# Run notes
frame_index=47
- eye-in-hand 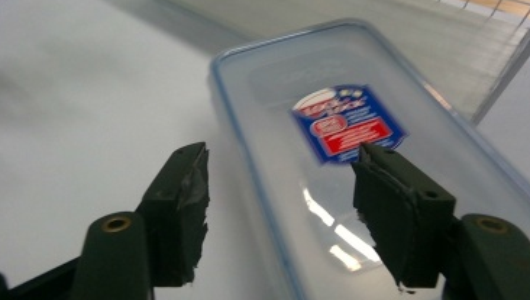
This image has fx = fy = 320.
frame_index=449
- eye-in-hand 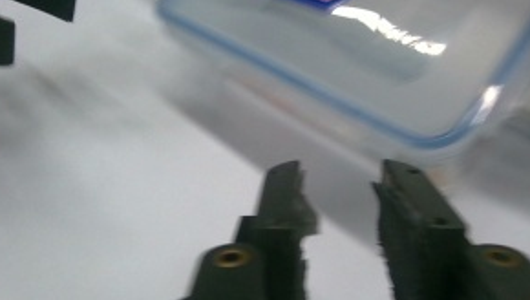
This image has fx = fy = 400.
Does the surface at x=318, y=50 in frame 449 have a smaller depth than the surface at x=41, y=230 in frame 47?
yes
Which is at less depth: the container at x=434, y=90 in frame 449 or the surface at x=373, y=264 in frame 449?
the container at x=434, y=90 in frame 449
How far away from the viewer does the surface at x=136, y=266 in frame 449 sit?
8.3 inches
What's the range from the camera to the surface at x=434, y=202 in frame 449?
3.2 inches
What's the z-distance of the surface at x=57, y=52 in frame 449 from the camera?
13.8 inches
